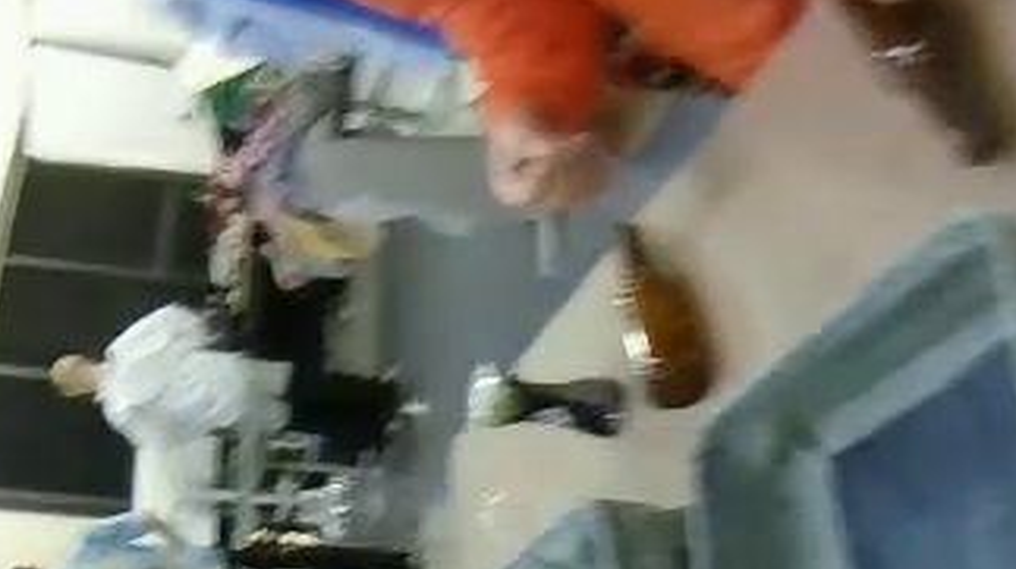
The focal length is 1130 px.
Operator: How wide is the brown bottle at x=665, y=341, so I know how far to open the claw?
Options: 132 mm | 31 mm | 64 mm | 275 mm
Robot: 64 mm
